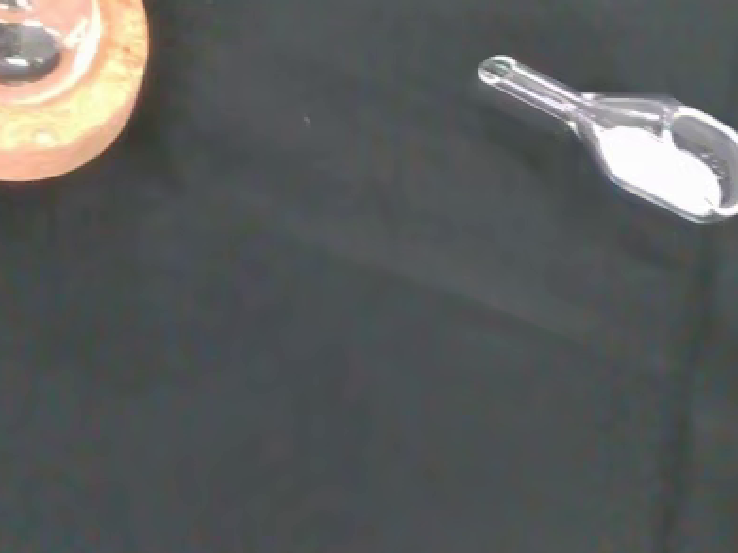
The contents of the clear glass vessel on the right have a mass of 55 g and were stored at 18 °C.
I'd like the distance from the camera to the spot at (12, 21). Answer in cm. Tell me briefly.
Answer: The camera is 32.2 centimeters from the spot at (12, 21).
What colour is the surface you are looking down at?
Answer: The surface is dark grey, close to black.
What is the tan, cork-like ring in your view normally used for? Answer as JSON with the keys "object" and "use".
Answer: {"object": "cork-like ring", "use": "supporting round-bottomed glassware so it stays upright"}
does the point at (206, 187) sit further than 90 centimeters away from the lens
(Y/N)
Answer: N
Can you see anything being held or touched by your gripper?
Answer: No, I can't see anything being held or touched in this view.
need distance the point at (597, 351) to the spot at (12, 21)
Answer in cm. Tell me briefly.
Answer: Roughly 22.0 centimeters.
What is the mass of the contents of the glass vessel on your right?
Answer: The contents have a mass of 55 g.
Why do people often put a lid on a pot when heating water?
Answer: A lid keeps heat in, so the water boils sooner.
